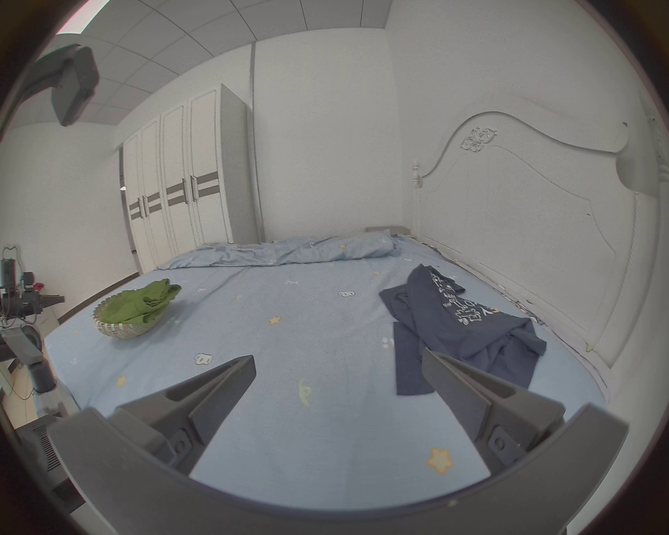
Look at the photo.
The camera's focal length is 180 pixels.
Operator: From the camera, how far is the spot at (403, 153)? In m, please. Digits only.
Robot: 1.538
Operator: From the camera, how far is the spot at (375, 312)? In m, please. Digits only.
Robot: 0.474
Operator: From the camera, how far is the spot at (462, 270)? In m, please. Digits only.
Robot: 0.670
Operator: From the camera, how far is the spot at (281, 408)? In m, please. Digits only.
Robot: 0.234
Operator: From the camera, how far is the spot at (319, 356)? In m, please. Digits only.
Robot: 0.340
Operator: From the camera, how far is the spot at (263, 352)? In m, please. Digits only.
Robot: 0.350
